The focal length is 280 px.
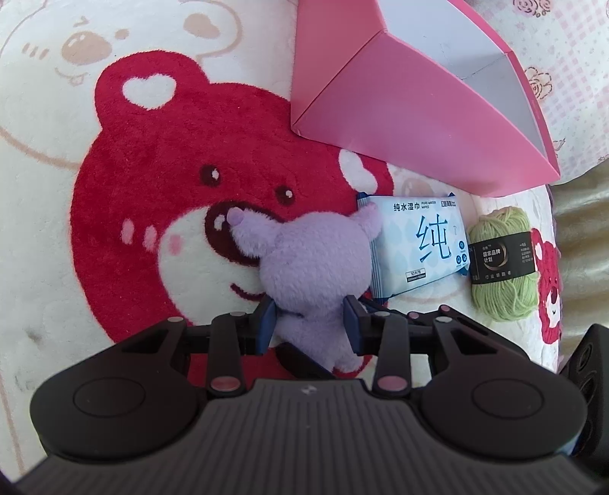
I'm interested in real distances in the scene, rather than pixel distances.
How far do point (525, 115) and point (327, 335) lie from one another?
1.165ft

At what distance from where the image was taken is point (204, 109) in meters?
0.169

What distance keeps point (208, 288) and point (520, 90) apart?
0.419m

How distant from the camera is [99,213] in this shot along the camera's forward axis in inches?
5.08

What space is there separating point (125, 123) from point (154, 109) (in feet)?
0.071

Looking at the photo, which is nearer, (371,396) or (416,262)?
(371,396)

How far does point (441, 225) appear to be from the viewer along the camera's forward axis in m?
0.232

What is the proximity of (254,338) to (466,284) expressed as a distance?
0.252 metres

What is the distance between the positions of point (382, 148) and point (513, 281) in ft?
0.592

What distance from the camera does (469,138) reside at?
0.180 m

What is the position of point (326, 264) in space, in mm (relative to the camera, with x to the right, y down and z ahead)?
(10, 16, 150)

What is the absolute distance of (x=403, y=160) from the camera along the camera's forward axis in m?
0.230

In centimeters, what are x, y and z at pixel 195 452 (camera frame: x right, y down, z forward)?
(-2.1, 4.0, 3.8)

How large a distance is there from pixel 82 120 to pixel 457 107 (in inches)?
9.37

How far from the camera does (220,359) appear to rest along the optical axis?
7.1cm

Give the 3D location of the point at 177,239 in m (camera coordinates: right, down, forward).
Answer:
(-0.072, 0.003, 0.148)

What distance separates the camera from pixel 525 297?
21.2 cm

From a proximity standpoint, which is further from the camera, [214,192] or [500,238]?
[500,238]

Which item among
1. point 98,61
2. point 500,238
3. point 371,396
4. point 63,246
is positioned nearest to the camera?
point 371,396

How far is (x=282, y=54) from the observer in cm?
20.7

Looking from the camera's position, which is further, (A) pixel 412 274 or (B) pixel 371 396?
(A) pixel 412 274

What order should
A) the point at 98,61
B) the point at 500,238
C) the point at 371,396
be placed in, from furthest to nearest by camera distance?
the point at 500,238 → the point at 98,61 → the point at 371,396

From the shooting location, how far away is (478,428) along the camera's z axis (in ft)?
0.132
